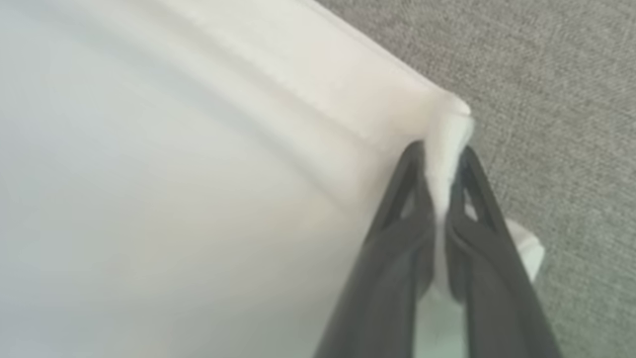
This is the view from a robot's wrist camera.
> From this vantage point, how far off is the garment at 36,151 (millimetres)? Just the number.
122
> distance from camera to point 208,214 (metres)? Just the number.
0.11
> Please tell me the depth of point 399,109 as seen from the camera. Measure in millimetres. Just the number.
104
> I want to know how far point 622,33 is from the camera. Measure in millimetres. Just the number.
103
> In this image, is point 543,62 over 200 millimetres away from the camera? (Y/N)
N.
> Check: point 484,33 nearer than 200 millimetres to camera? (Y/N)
Y.
